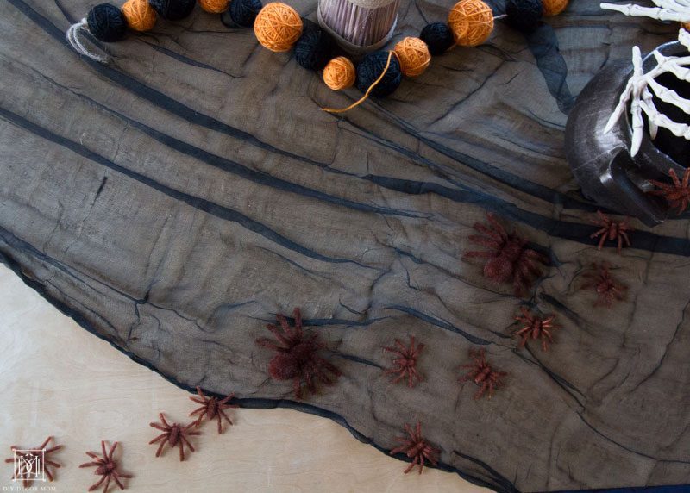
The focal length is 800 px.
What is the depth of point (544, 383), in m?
0.755
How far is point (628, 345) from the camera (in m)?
0.757
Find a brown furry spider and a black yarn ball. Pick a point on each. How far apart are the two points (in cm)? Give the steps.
Brown furry spider: pixel (297, 356), depth ≈ 74.2 cm
Black yarn ball: pixel (313, 46), depth ≈ 76.4 cm
Offset across the image ≈ 29.3 cm
Depth offset = 76.4 - 74.2 = 2.2 cm
Distance = √(offset across the image² + depth offset²) = √(29.3² + 2.2²) = 29.4 cm
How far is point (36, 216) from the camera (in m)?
0.777
